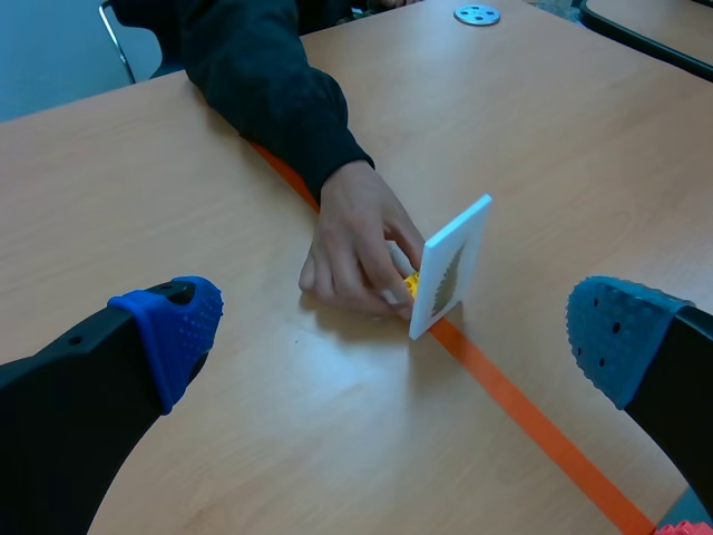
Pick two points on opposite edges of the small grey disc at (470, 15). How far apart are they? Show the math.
True size ≈ 7.2 cm
Edge pixels: (455, 15), (499, 15)
Apparent size = 499 - 455 = 44 px
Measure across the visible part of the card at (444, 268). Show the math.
True size ≈ 11.3 cm
Edge pixels: (410, 336), (481, 197)
Apparent size = sqrt((481 - 410)^2 + (336 - 197)^2) = 156 px
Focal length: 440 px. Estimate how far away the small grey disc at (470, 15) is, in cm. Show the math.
Depth = focal length * true size / apparent size = 440 * 7.2 / 44 = 72.0 cm
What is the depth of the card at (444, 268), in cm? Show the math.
Depth = focal length * true size / apparent size = 440 * 11.3 / 156 = 31.9 cm
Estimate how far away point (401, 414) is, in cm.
30.2
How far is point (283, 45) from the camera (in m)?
0.446
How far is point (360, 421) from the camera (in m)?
0.298
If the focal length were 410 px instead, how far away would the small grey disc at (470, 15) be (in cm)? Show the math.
Depth = focal length * true size / apparent size = 410 * 7.2 / 44 = 67.1 cm
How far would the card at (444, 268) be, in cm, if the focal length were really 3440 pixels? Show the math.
Depth = focal length * true size / apparent size = 3440 * 11.3 / 156 = 249.2 cm
